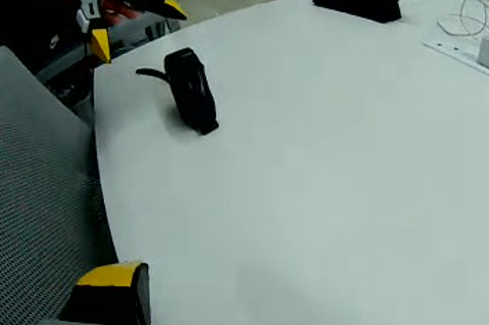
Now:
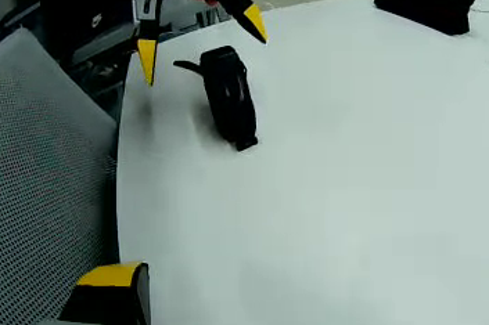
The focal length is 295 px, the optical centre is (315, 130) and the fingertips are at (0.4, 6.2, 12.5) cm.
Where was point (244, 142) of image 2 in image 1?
[207, 128]
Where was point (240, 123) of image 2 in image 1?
[203, 113]
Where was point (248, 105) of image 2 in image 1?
[208, 97]
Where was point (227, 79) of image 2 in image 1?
[189, 74]
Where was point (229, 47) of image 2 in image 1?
[187, 49]
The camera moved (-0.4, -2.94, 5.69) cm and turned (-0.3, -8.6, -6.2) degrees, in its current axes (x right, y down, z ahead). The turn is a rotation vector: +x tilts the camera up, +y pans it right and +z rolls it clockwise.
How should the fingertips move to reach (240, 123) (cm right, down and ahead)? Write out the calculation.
Same point in image 1: (203, 113)
Lens distortion: too large to triangulate
Estimated depth ~ 29.5 cm
Right of the camera ~ -7.7 cm
Down from the camera ~ -0.7 cm
From the fingertips = (right, down, depth) - fingertips = (-7.7, -0.7, 29.5) - (0.4, 6.2, 12.5) = (-8.1, -6.9, 17.0) cm
Would closing now pinch that exact spot? no
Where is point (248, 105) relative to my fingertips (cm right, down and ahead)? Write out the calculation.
Same point in image 1: (208, 97)
Lens distortion: too large to triangulate
Estimated depth ~ 29.5 cm
Right of the camera ~ -6.9 cm
Down from the camera ~ -2.5 cm
From the fingertips = (right, down, depth) - fingertips = (-6.9, -2.5, 29.5) - (0.4, 6.2, 12.5) = (-7.3, -8.7, 17.0) cm
Would closing now pinch that exact spot? no
